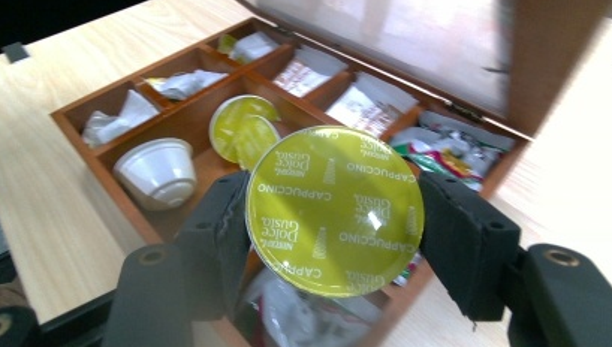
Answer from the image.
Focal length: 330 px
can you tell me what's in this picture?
a gripper is holding a coffee capsule with a yellow-green lid above an open wooden box with compartments that hold more capsules and small packets.
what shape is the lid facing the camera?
it's round.
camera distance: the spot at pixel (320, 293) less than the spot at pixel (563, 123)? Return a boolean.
true
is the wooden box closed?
no, its lid is open.
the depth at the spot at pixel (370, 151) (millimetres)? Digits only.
90
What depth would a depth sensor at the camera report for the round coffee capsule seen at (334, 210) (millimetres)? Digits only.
86
